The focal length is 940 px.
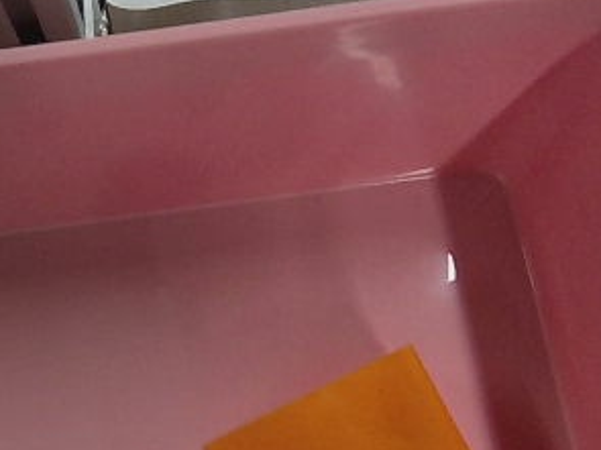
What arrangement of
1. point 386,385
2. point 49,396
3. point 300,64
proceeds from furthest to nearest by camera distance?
point 49,396, point 386,385, point 300,64

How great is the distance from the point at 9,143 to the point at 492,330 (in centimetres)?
15.5

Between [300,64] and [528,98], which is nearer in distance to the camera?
[300,64]

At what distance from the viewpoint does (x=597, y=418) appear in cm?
27.4

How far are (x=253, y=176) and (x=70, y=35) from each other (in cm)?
7.1

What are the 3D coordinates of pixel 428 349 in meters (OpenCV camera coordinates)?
(0.038, 0.037, 0.294)

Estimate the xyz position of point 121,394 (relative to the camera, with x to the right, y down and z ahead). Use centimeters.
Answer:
(-5.4, 5.1, 28.4)

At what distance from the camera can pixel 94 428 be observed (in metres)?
0.281

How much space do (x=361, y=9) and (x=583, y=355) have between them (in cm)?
12.4

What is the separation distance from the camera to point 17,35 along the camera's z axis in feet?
0.907

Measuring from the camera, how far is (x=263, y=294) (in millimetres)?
296

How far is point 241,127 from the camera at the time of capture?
0.255 meters

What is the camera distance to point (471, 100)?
10.41 inches

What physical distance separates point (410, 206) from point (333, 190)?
0.025 meters

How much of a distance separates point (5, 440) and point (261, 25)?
0.493 feet

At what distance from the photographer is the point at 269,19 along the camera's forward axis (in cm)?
21.4

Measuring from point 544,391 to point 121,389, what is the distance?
0.415 ft

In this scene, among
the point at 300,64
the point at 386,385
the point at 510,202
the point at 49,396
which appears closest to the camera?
the point at 300,64

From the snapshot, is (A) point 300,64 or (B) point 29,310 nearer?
(A) point 300,64

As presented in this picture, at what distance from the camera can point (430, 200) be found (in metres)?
0.308

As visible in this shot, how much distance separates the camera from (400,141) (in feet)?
0.929

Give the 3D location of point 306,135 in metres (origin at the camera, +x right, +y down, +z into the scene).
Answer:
(0.002, -0.025, 0.268)

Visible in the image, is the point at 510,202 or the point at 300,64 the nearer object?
the point at 300,64
